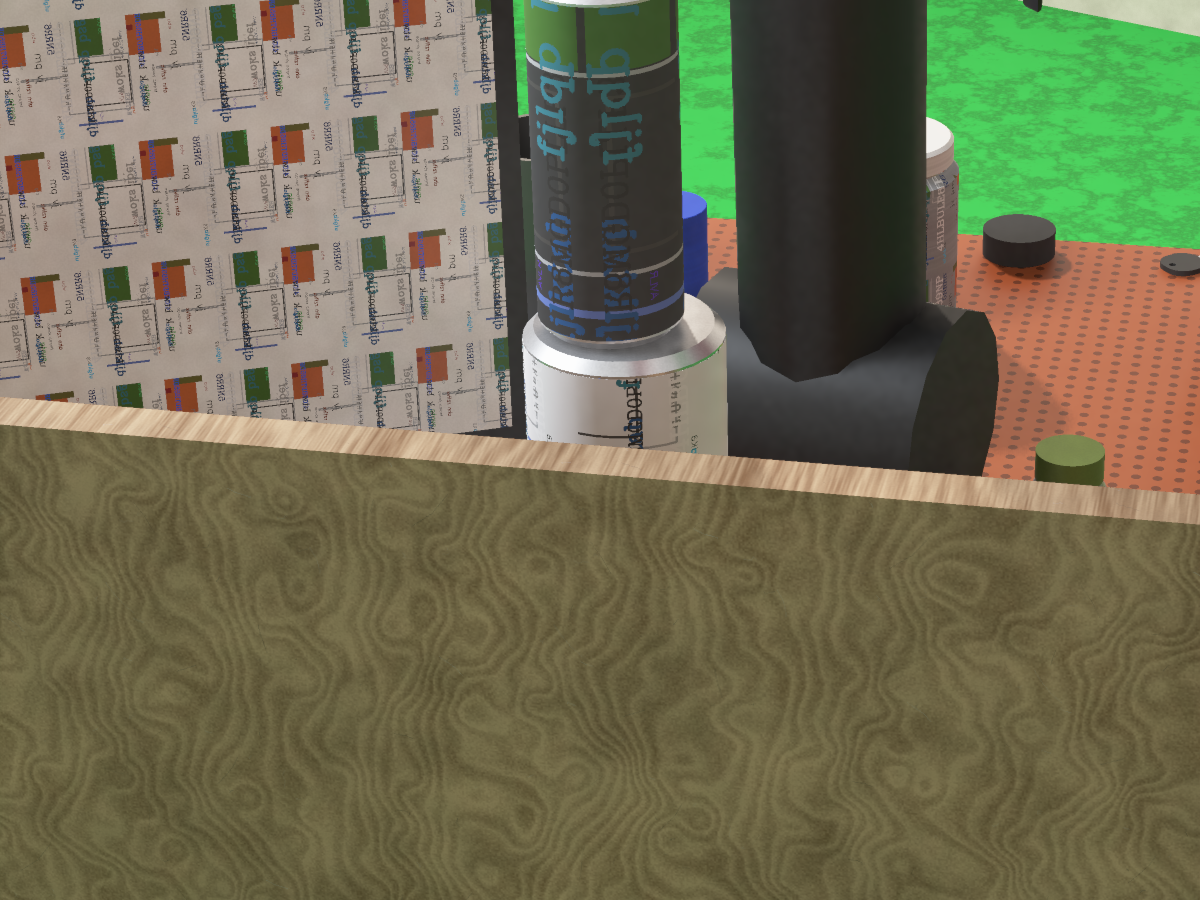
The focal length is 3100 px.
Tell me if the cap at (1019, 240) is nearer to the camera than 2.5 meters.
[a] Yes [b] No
a
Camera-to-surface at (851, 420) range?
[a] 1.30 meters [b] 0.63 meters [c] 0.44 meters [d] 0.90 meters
a
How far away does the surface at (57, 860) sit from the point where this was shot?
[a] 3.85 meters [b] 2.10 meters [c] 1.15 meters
c
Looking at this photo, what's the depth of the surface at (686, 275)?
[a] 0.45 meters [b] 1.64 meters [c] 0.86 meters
b
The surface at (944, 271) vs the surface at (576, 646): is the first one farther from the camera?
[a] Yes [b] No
a
